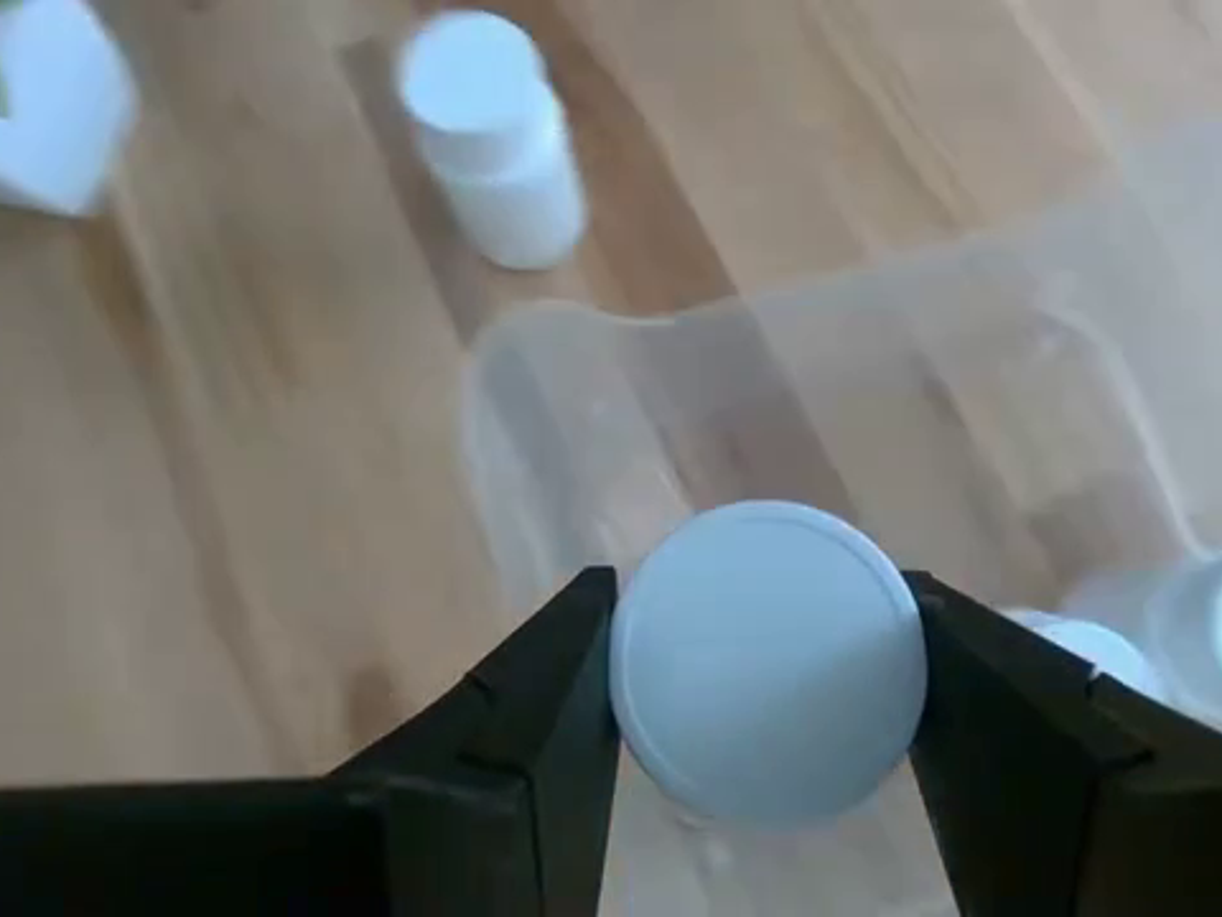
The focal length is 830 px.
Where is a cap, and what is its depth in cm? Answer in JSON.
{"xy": [767, 632], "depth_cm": 9.0}
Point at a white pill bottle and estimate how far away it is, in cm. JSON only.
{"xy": [474, 87], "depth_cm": 20.8}
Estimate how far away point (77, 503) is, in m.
0.258
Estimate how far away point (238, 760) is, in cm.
23.8
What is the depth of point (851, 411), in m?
0.259
